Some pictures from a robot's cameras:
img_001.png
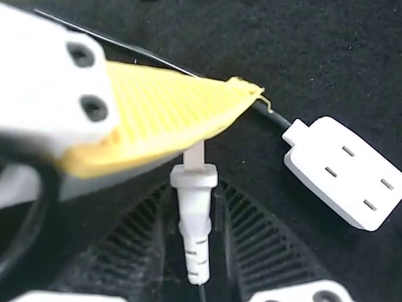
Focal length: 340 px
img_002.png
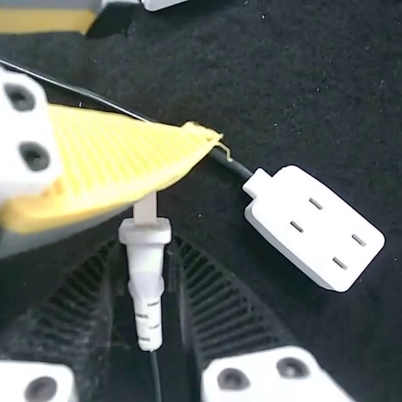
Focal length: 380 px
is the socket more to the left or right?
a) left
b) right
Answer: b
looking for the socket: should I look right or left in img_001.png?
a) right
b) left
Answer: a
